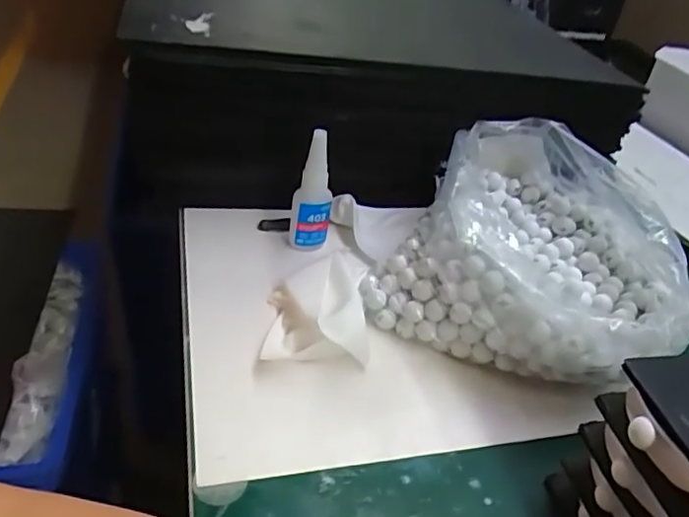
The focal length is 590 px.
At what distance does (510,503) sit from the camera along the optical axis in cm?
35.9

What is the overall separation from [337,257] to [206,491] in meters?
0.21

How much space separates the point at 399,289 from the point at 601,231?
0.21 meters

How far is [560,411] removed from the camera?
433 millimetres

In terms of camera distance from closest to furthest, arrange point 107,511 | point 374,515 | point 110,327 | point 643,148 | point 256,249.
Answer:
1. point 107,511
2. point 374,515
3. point 256,249
4. point 643,148
5. point 110,327

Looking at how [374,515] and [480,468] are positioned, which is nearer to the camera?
[374,515]

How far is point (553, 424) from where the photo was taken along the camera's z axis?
43.6 cm

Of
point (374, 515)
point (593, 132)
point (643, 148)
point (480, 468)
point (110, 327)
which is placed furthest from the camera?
point (110, 327)

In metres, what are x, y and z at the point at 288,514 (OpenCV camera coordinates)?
(-0.031, 0.143, 0.329)

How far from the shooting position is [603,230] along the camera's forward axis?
524 millimetres

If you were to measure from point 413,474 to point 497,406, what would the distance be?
0.378ft

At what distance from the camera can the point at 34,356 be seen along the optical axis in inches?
27.59

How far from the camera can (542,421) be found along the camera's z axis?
43.9 centimetres

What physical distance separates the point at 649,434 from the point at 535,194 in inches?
12.28

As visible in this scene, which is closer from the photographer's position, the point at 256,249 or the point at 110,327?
the point at 256,249

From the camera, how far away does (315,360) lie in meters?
0.42

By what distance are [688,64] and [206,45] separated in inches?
35.47

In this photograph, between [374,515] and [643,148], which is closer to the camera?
[374,515]

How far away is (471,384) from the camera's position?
1.466 ft

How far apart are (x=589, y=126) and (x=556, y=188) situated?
4.45 inches

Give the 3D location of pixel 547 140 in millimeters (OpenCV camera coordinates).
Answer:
(193, -112, 548)

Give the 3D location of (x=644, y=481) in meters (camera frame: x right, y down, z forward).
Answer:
(0.154, 0.115, 0.295)

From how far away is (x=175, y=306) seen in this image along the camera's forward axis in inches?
41.65
